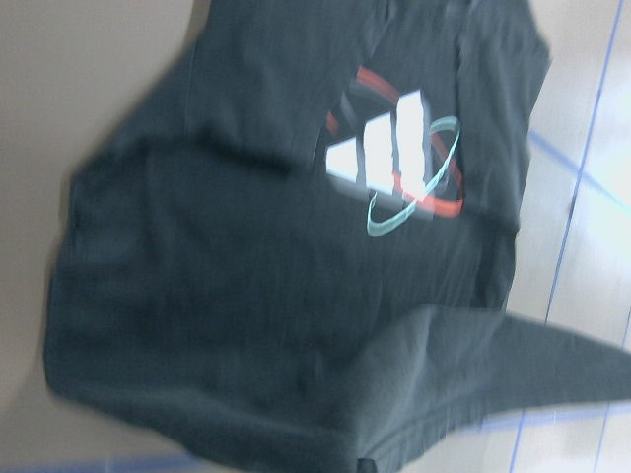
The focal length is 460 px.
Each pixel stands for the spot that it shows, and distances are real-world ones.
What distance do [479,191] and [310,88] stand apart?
10.80 inches

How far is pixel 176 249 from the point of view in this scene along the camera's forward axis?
0.33 meters

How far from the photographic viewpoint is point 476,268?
0.58 meters

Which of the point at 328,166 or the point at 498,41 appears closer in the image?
the point at 328,166

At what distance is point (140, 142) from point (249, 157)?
0.272ft

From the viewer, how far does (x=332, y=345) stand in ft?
1.42

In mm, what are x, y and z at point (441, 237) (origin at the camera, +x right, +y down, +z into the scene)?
(142, -1, 521)

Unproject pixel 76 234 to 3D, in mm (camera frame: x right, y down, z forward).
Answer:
(-153, -3, 292)

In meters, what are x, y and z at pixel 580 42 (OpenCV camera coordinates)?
(0.388, -0.289, 0.671)

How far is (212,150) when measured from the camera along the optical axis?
339 millimetres

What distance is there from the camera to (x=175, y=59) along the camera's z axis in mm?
318

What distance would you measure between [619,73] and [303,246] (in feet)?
2.32

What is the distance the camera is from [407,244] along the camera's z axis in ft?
1.60

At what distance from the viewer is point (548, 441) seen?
31.15 inches

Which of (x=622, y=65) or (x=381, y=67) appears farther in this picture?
(x=622, y=65)

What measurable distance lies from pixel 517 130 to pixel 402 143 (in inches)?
8.11

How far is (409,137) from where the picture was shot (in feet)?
1.53

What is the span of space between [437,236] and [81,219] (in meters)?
0.36

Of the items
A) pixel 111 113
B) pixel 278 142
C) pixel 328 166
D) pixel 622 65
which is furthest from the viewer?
pixel 622 65

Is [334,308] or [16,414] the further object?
[334,308]

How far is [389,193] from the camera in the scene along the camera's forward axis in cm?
46.0

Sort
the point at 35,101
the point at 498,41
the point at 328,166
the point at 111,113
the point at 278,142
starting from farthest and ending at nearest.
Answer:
1. the point at 498,41
2. the point at 328,166
3. the point at 278,142
4. the point at 111,113
5. the point at 35,101

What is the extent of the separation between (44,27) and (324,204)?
238mm
